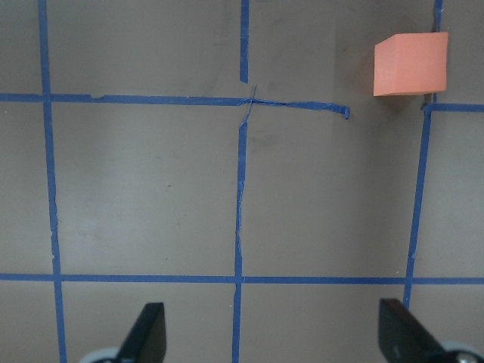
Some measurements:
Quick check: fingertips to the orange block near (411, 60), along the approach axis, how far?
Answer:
9.4 inches more.
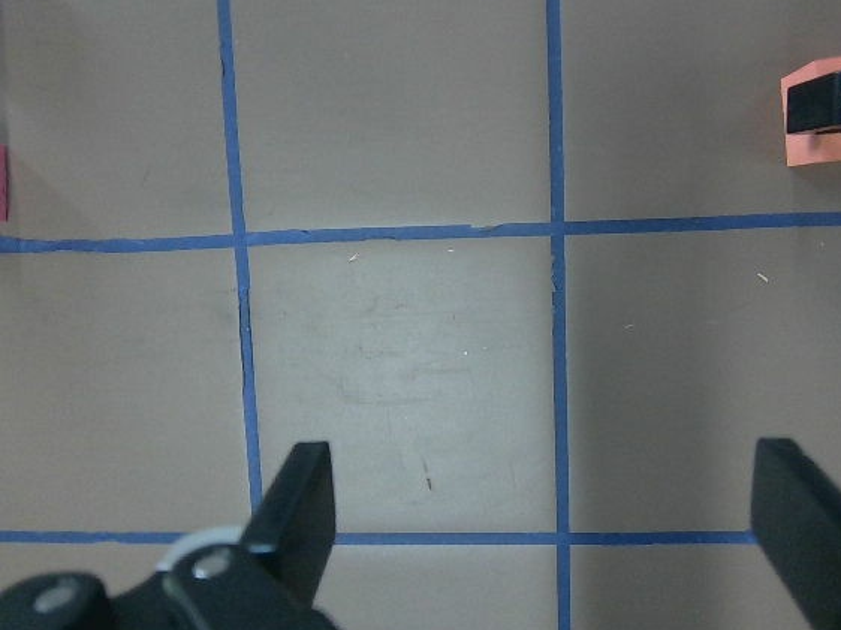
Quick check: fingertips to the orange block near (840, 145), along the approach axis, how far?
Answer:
11.8 inches more.
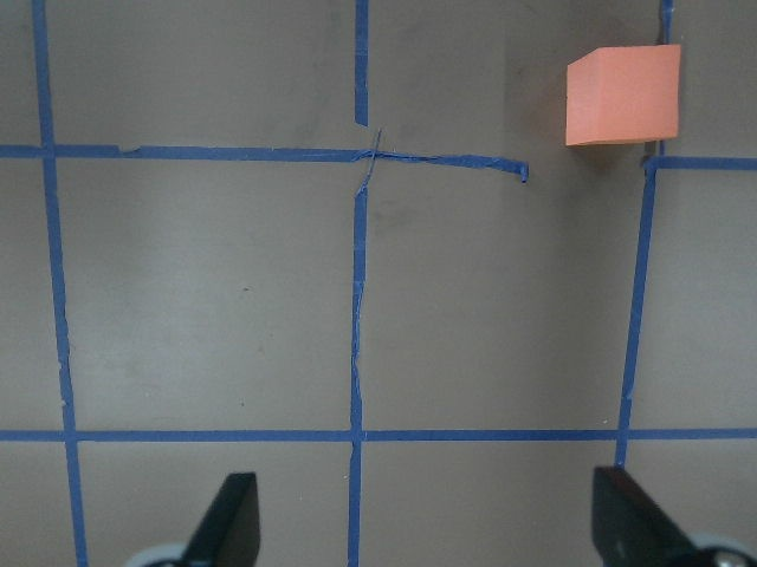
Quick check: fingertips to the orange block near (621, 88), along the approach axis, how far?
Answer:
9.3 inches more.
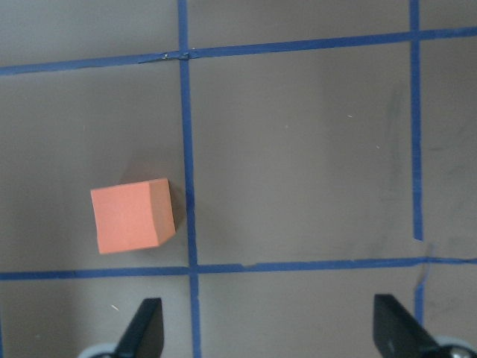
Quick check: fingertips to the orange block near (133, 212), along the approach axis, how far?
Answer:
6.4 inches more.
